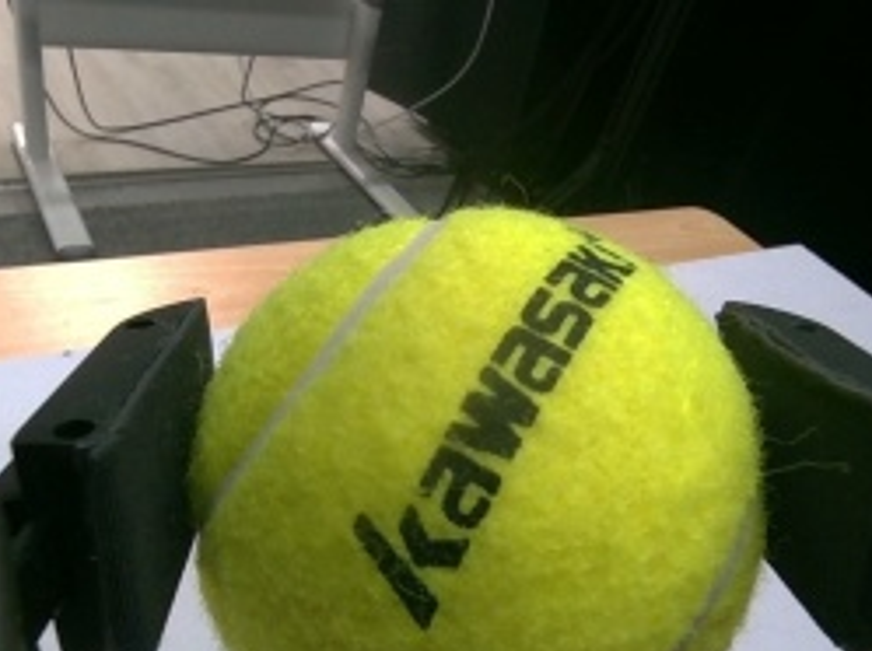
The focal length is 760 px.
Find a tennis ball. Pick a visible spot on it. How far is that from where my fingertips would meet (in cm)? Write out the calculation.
Where the fingertips would meet: at (446, 387), depth ≈ 10.8 cm
Tennis ball: at (478, 453), depth ≈ 7.5 cm
Forward = object depth - fingertip depth = 7.5 - 10.8 = -3.3 cm
Right of the fingertips ≈ 0.2 cm
Down from the fingertips ≈ 0.8 cm
Total distance = sqrt(forward^2 + right^2 + down^2) = sqrt((-3.3)^2 + 0.2^2 + 0.8^2) = 3.4 cm
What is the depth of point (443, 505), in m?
0.07
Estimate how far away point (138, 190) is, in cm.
178.6
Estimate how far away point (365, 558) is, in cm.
7.7
